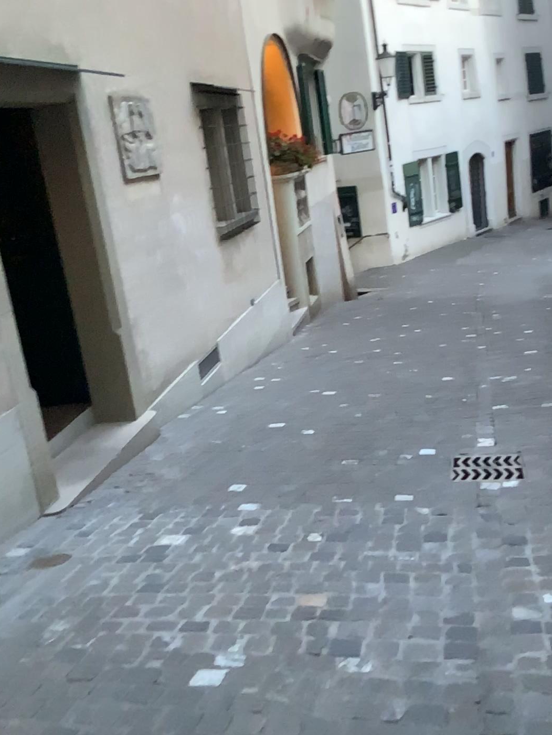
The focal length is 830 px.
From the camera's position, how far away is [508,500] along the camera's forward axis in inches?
152

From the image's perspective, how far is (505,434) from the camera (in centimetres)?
490

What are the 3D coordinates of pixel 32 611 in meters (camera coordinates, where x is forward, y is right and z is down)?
(3.15, -0.90, 0.90)

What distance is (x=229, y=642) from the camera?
277cm

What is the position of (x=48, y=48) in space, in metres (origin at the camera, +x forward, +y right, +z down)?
(4.83, -1.33, -1.86)

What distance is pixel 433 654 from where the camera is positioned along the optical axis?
2598mm

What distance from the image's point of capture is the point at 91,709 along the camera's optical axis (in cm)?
244

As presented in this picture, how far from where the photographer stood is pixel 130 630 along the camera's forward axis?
292 cm

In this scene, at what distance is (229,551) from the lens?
358 cm

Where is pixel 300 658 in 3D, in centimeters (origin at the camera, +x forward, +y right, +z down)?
(264, 8, 91)

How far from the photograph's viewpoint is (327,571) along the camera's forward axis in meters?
3.28

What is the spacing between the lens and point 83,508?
439 centimetres
